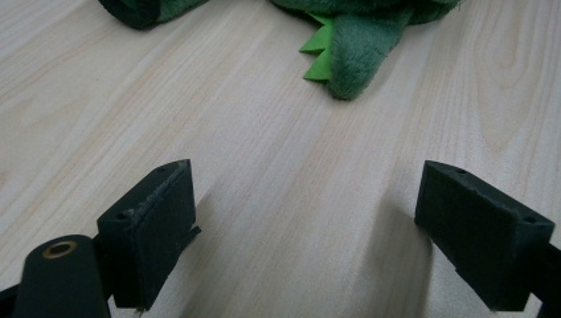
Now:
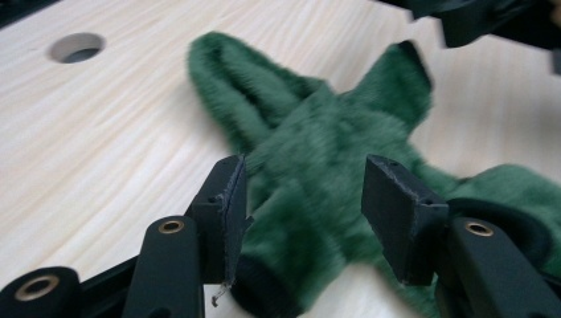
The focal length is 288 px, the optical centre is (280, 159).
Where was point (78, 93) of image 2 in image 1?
out of view
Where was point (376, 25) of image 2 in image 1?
out of view
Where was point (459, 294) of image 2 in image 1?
on the gripper
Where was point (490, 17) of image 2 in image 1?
moved
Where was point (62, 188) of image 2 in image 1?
out of view
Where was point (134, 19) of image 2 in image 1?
out of view
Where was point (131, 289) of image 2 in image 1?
on the gripper
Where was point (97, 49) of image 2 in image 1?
out of view
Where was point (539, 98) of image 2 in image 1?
out of view
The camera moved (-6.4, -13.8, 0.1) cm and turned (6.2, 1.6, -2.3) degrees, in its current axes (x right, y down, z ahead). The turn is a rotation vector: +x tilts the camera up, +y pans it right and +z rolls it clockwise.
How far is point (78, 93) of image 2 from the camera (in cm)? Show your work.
Match in image 1: out of view, so can't triangulate
Depth: about 24.2 cm
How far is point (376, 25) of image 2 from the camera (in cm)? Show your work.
Match in image 1: out of view, so can't triangulate
Depth: about 32.2 cm
